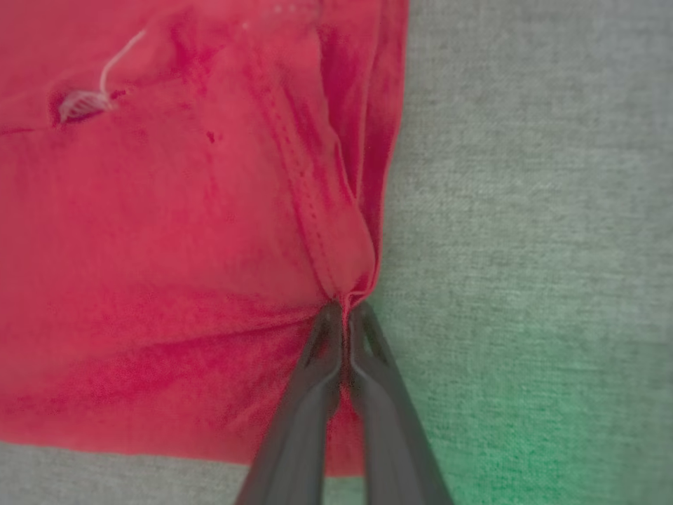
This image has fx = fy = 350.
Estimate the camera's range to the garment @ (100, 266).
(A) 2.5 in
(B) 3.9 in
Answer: B
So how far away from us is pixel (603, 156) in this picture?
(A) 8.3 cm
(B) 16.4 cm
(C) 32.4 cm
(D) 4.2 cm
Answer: A
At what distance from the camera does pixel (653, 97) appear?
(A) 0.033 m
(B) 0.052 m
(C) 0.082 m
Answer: C
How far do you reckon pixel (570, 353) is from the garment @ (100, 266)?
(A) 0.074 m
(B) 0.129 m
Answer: B
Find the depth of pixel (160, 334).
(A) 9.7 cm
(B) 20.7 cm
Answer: A
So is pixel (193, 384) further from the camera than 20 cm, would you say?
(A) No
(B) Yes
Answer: A
